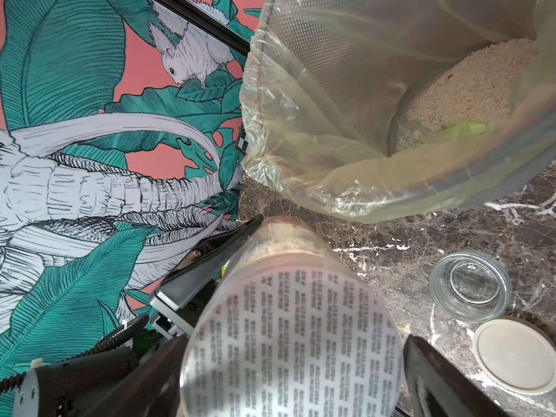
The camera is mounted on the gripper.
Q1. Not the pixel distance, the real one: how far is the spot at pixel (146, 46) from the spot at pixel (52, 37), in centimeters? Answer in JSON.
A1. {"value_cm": 17.8}

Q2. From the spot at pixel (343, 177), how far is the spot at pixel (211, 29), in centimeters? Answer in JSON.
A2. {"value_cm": 77.2}

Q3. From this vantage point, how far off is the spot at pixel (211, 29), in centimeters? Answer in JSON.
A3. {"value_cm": 71.3}

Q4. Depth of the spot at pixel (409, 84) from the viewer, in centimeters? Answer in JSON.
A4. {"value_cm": 37.3}

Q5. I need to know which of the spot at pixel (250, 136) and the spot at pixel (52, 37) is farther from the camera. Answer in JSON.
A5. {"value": "spot at pixel (52, 37)"}

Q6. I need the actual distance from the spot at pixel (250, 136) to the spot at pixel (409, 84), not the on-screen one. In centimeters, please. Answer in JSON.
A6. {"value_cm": 30.6}

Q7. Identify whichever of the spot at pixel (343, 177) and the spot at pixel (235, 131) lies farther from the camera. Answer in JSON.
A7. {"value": "spot at pixel (235, 131)"}

